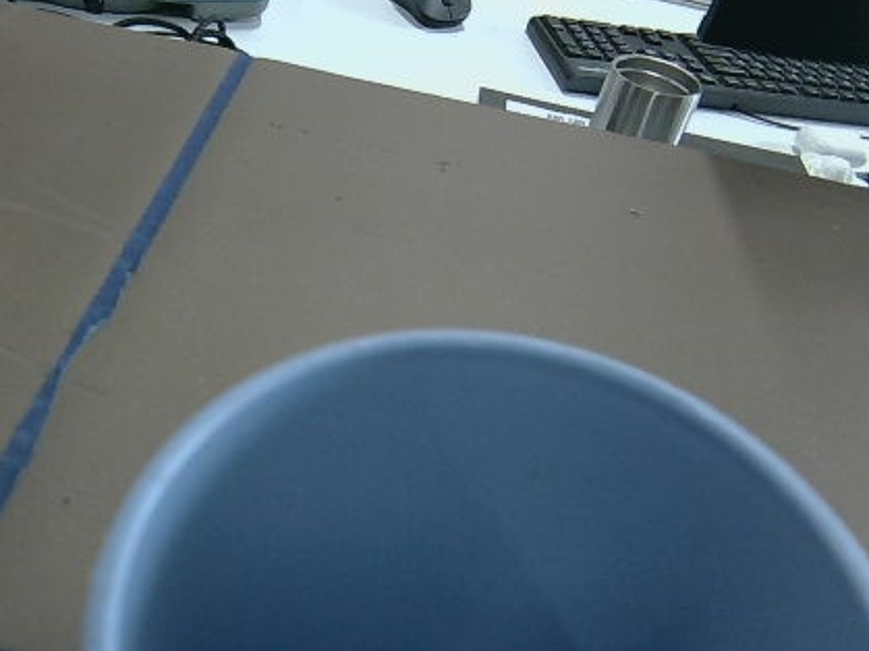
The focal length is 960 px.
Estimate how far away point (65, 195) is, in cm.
42.0
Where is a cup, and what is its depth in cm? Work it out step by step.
Position in the image: (648, 100)
Edge pixels: (603, 87), (693, 110)
Size in pixels = sqrt((693 - 603)^2 + (110 - 87)^2) = 93 px
Actual size: about 5.5 cm
Depth = focal length * actual size / size in pixels = 960 * 5.5 / 93 = 56.8 cm
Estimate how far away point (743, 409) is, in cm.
38.4
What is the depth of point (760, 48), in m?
0.603
